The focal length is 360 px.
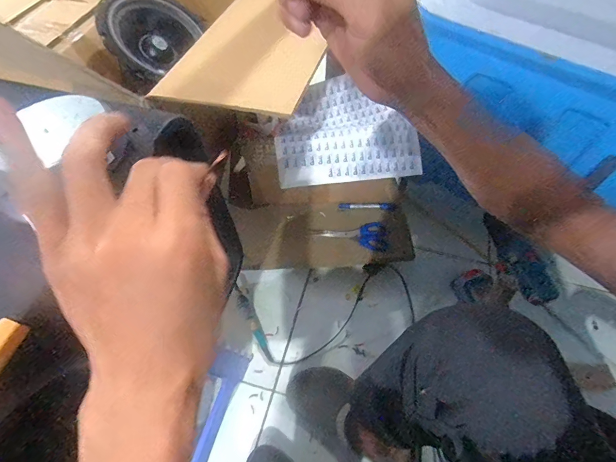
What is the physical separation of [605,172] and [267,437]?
2.374 ft

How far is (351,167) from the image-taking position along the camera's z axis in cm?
62.9

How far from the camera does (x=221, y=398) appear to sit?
25.33 inches

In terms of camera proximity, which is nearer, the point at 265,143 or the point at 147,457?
the point at 147,457

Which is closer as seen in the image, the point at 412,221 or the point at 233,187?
the point at 233,187

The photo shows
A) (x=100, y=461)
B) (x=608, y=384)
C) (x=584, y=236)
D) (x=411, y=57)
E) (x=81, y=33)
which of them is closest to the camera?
(x=100, y=461)

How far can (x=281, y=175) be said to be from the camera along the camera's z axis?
631mm

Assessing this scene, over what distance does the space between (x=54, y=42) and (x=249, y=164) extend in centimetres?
37.5

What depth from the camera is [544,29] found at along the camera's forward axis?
47.2 cm

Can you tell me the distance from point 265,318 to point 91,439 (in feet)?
1.97

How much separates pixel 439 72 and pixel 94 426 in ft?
0.97

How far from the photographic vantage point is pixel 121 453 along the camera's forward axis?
16.8 cm

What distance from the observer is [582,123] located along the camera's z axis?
0.53 m

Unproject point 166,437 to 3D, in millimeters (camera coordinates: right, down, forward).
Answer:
(-67, 99, 170)

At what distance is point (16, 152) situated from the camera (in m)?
0.15

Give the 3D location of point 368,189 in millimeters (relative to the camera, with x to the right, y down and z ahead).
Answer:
(139, -94, 817)

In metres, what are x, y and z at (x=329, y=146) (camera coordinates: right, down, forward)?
(0.038, -0.149, 0.631)

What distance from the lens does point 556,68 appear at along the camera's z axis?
487mm

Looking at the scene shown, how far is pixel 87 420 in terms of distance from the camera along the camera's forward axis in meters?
0.17

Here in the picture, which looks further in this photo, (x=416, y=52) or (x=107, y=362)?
(x=416, y=52)

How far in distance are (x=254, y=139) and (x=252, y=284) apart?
1.039ft

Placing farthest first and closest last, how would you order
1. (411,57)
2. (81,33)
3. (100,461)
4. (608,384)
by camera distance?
(608,384)
(81,33)
(411,57)
(100,461)

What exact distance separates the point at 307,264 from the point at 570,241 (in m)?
0.50
